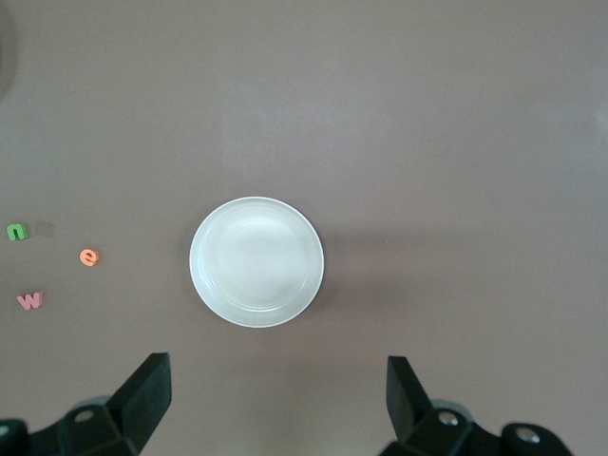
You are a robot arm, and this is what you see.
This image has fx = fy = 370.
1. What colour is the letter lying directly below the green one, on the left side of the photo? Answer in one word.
Pink
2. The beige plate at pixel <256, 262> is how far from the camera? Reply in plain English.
About 56.2cm from the camera.
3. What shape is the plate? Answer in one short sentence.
The plate is round.
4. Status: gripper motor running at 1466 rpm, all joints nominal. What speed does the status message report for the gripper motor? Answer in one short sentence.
The gripper motor is running at 1466 rpm.
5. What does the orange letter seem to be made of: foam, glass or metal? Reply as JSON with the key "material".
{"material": "foam"}
